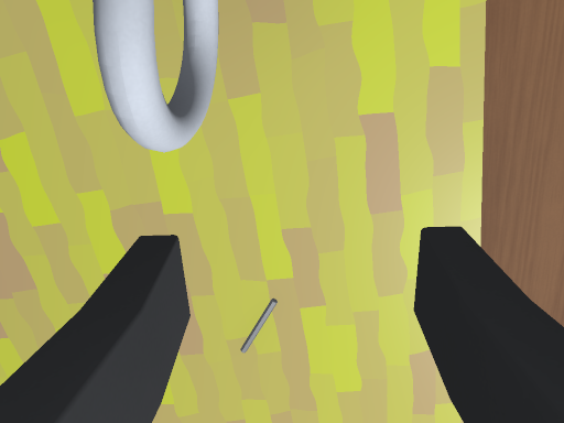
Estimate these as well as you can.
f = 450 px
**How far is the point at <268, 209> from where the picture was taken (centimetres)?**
17.9 cm

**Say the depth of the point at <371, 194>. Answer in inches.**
6.8 in

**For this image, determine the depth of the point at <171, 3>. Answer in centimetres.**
15.0 cm

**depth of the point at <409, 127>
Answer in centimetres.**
16.2 cm

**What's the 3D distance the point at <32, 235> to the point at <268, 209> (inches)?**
4.0 in

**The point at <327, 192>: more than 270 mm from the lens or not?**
nope

